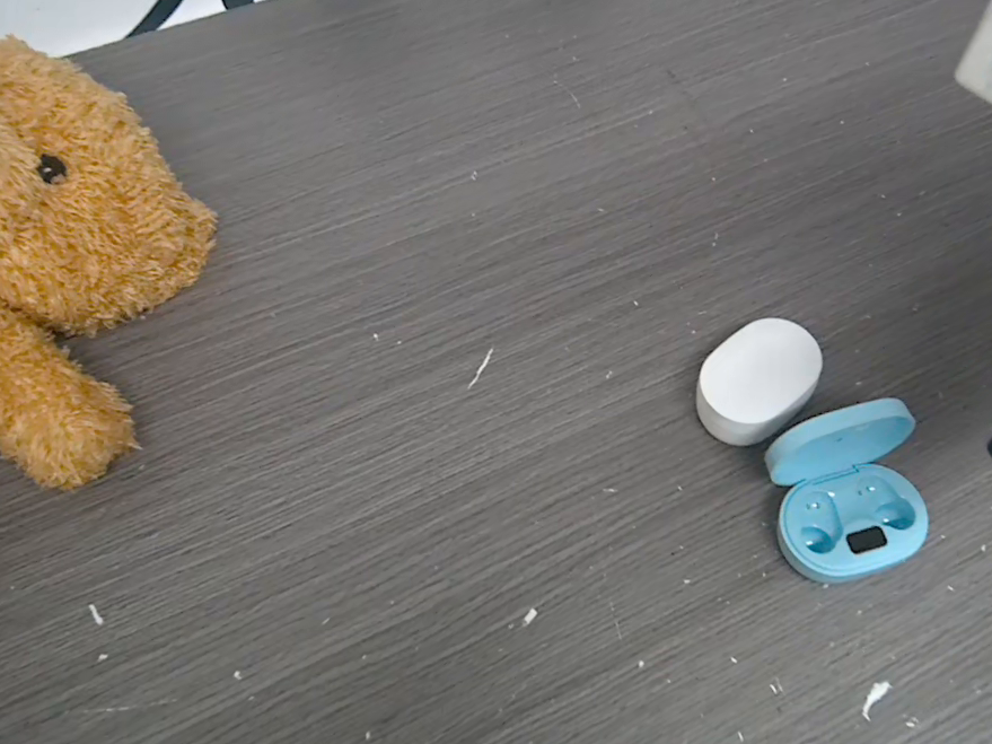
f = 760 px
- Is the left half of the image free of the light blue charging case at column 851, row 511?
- Yes
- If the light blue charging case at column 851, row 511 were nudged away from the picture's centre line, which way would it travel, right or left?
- Right
